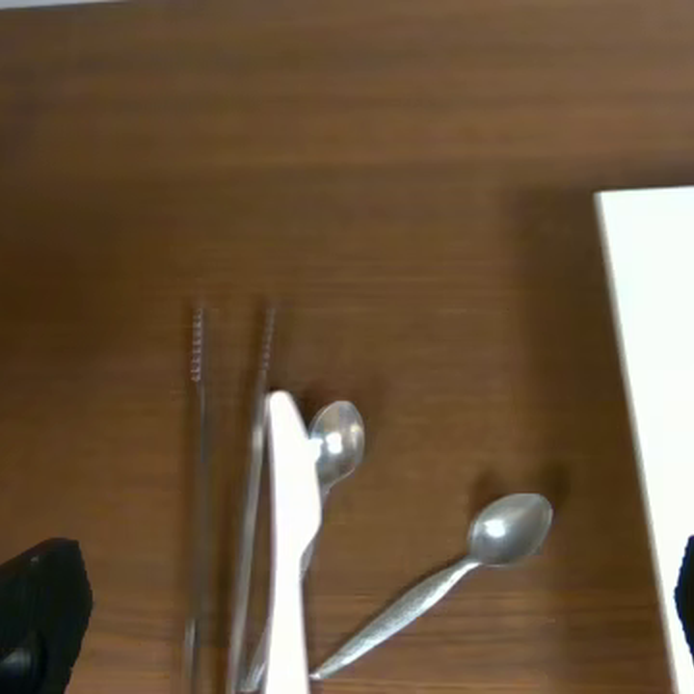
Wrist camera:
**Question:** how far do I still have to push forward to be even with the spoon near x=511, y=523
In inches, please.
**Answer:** About 6.0 in, forward only.

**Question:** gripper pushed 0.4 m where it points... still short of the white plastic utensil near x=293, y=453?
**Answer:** No

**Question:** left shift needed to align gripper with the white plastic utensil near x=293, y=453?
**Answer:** Yes

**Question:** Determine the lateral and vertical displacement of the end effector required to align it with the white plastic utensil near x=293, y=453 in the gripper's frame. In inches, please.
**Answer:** It's 1.8 in left and 4.5 in down.

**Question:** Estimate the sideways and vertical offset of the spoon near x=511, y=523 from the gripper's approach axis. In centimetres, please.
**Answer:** It's 5.8 cm right and 12.6 cm down in the gripper's frame.

